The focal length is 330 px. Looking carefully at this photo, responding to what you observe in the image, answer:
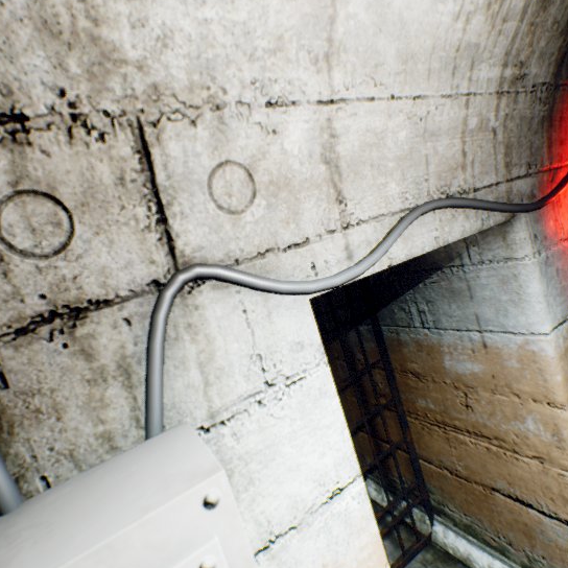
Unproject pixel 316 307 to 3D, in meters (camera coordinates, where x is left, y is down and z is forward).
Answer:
(-0.28, 0.20, 2.89)

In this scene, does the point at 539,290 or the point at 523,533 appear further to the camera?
the point at 523,533

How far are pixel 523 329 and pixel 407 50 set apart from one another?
1268mm

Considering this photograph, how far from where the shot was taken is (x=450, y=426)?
2050 millimetres

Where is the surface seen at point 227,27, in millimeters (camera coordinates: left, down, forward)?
(112, -498, 651)

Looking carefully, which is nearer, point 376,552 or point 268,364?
point 268,364

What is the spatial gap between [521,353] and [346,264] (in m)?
1.16

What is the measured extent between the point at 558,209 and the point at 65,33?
1.91 meters

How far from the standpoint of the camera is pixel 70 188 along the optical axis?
594 millimetres

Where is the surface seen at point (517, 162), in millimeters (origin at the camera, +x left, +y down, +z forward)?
(-935, -488, 1381)

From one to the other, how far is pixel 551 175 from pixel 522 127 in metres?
0.33

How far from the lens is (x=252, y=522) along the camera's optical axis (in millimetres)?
774

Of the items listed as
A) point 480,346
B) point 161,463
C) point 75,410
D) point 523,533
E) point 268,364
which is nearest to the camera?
point 161,463

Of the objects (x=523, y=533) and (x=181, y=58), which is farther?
(x=523, y=533)

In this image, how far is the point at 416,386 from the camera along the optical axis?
2.19 m

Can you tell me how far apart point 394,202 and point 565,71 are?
3.63ft

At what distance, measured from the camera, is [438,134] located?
111cm

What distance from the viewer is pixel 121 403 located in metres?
0.66

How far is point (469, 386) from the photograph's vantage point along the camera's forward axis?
6.09 ft

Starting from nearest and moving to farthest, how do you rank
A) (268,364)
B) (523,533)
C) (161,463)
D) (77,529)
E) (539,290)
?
(77,529)
(161,463)
(268,364)
(539,290)
(523,533)

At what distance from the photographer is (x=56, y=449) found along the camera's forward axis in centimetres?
60

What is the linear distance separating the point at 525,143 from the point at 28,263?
68.2 inches

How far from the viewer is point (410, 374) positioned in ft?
7.21
